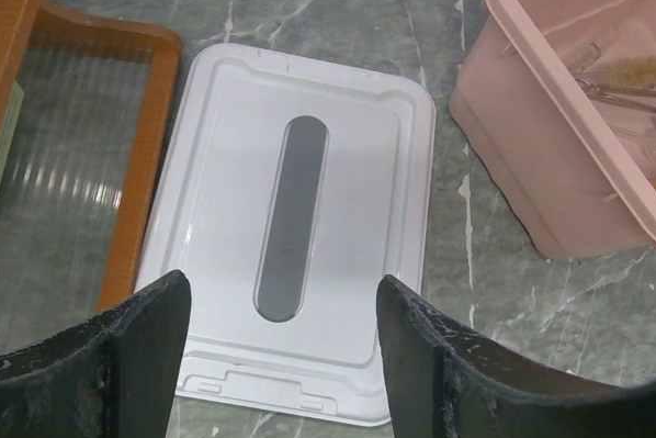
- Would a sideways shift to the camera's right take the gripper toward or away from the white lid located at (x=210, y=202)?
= away from
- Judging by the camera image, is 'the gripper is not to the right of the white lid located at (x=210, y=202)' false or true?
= false
